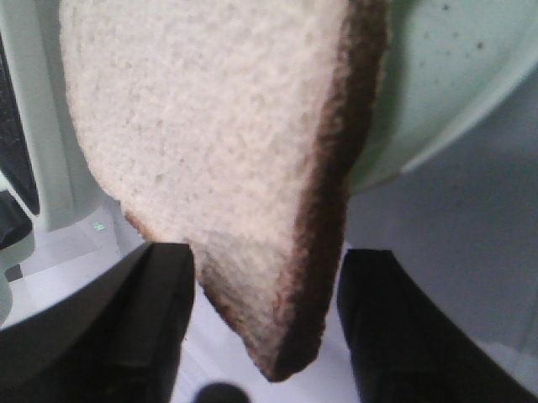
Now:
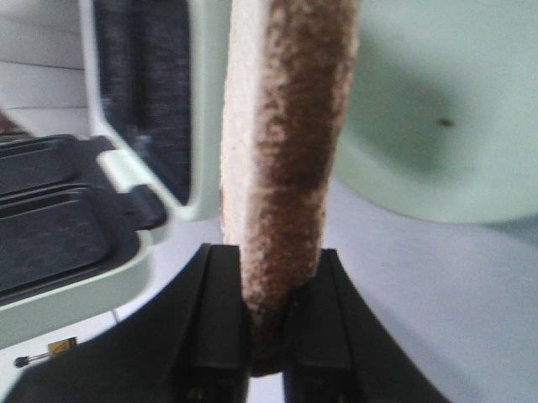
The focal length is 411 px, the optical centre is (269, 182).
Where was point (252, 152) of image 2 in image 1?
moved
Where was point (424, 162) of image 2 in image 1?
hidden
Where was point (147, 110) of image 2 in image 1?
out of view
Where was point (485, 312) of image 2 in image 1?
hidden
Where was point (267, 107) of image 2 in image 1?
moved
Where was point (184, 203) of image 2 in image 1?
[33, 211]
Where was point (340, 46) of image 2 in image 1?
on the gripper
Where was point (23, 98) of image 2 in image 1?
out of view
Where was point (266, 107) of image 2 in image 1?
moved
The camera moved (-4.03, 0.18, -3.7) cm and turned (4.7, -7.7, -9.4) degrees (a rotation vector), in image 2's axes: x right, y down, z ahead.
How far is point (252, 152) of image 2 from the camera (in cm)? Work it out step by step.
In image 1: it moved, so can't triangulate
Estimated depth ~ 7.4 cm
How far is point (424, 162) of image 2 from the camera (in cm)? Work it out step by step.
In image 1: hidden, so can't triangulate
Estimated depth ~ 17.4 cm
